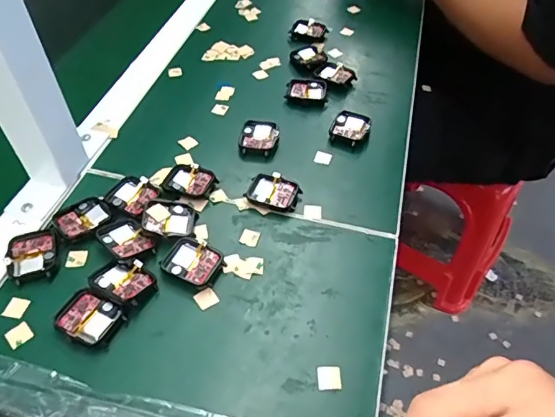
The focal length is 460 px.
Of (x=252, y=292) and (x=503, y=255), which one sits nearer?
(x=252, y=292)

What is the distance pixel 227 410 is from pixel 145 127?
30.2 cm

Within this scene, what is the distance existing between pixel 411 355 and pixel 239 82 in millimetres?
819

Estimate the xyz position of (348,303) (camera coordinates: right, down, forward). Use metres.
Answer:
(0.056, 0.074, 0.358)

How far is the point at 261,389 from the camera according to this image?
0.313 meters

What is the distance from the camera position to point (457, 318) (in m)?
1.153

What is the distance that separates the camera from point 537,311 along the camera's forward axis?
1.197 metres

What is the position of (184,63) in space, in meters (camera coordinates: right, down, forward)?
(-0.112, -0.174, 0.551)

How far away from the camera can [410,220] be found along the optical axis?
4.539 feet

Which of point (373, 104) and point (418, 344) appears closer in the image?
point (373, 104)

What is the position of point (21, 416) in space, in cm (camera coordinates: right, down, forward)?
(-14.9, 12.1, 26.6)

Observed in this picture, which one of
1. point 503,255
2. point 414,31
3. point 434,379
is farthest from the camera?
point 503,255

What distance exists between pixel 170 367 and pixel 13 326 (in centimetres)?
12.5

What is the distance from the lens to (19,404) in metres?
0.269

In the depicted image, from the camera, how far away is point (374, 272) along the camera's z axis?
1.229ft

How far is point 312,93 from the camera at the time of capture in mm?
512

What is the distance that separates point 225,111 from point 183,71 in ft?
0.291

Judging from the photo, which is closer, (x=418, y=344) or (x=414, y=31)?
(x=414, y=31)

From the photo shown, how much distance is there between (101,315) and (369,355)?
198 millimetres

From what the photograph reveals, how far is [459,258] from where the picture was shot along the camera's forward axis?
3.520ft

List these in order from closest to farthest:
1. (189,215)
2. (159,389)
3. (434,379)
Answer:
(159,389)
(189,215)
(434,379)

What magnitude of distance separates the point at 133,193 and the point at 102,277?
0.092 meters

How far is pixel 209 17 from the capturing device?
0.621 metres
